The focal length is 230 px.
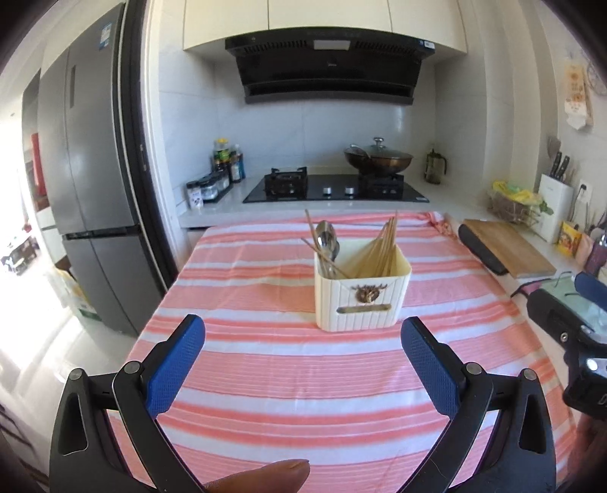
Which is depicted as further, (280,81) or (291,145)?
(291,145)

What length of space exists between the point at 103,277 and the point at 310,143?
4.610ft

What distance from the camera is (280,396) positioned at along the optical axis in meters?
0.305

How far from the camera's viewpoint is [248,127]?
45.74 inches

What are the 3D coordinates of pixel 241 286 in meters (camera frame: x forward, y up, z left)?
(0.537, -0.083, 0.141)

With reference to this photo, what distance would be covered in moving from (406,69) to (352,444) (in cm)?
134.8

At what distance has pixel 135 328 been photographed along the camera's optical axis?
1.155m

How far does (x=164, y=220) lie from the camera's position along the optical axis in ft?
2.487

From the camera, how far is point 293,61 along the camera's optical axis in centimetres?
82.5

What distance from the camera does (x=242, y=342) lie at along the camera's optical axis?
15.68 inches

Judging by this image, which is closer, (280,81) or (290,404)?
(290,404)

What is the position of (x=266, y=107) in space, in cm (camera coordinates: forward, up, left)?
(110.4, 78.9, 19.5)

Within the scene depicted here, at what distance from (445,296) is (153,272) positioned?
3.549ft

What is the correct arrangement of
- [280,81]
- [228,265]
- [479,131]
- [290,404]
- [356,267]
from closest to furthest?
[290,404] → [356,267] → [228,265] → [479,131] → [280,81]

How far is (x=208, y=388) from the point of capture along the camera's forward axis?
311mm

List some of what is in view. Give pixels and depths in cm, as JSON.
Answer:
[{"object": "cream plastic utensil holder", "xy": [362, 299], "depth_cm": 36.9}, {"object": "soft woven cloth", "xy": [288, 364], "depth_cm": 35.8}]

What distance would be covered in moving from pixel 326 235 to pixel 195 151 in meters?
0.841

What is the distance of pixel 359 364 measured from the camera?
34.9cm
